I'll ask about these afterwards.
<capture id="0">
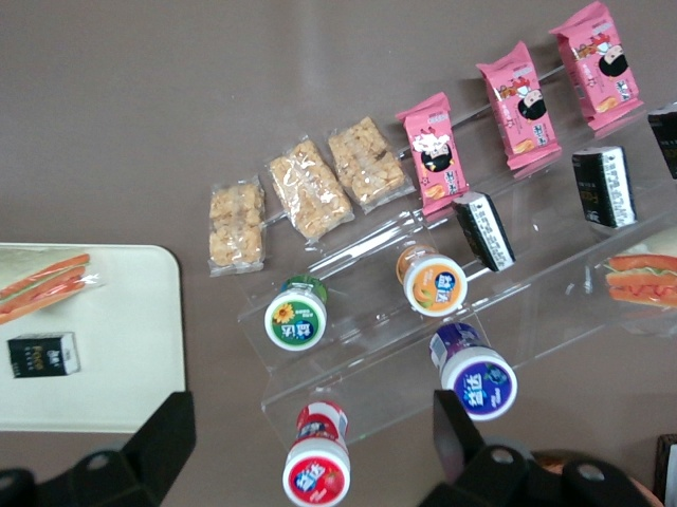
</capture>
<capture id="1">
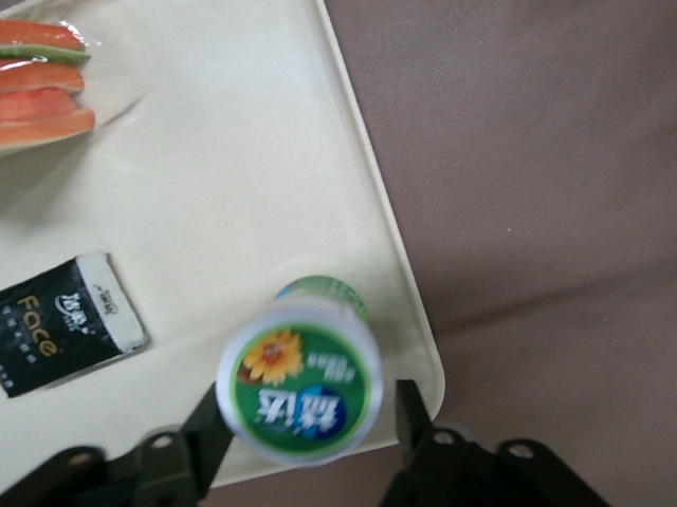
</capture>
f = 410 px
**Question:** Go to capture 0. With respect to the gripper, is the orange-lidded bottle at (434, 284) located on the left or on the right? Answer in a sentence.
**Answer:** That's right.

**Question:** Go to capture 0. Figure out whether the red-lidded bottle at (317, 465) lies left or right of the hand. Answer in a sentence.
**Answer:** The answer is left.

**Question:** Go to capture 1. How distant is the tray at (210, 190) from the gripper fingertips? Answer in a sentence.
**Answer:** I estimate 118 mm.

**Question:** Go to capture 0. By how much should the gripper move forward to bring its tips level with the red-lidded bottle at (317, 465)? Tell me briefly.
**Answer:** Looks like 153 mm.

